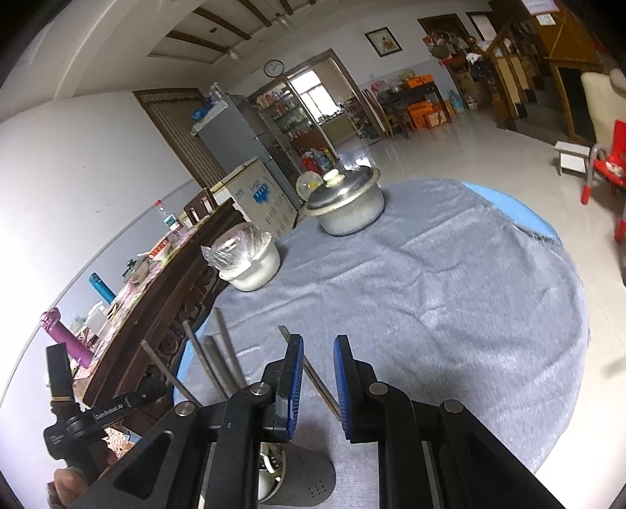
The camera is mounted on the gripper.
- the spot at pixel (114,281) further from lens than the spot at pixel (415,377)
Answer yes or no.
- Yes.
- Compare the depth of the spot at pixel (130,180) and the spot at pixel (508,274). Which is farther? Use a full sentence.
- Of the spot at pixel (130,180) and the spot at pixel (508,274), the one sitting further away is the spot at pixel (130,180).
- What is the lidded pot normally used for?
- Cooking food
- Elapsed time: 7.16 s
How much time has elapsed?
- 7.16 s
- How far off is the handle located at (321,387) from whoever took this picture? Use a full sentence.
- The handle located at (321,387) has a depth from the camera of 30.3 cm.
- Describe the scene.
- A round table covered with a grey cloth stands in a home with white walls and a shiny pale floor. A lidded pot, a white bowl holding clear plastic and a metal holder with long sticks are on it, with black gripper jaws in front. Behind are a carved wooden sideboard, a fridge, a doorway to another room and a staircase.
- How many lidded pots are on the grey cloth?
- There is one lidded pot on the grey cloth.
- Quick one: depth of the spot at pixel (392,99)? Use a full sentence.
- Along the camera's viewing axis, the spot at pixel (392,99) is 319.3 cm out.
